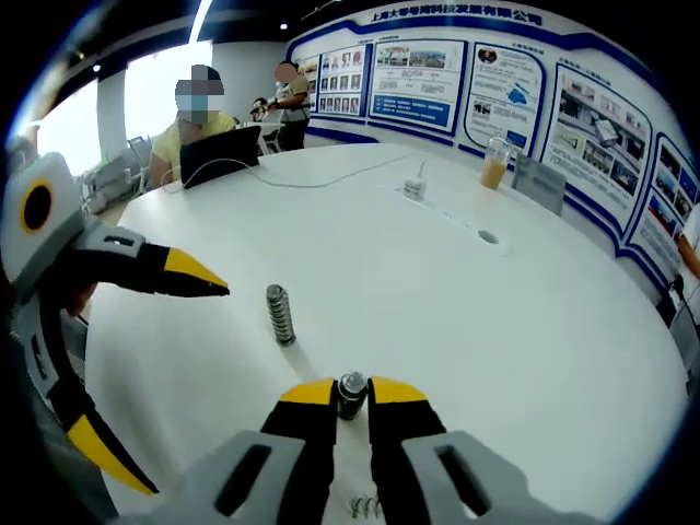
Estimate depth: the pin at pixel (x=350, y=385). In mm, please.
~102mm
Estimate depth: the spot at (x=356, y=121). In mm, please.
~2616mm
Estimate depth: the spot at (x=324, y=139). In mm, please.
~3284mm
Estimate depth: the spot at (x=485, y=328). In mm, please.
~201mm
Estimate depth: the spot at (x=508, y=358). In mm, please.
~174mm
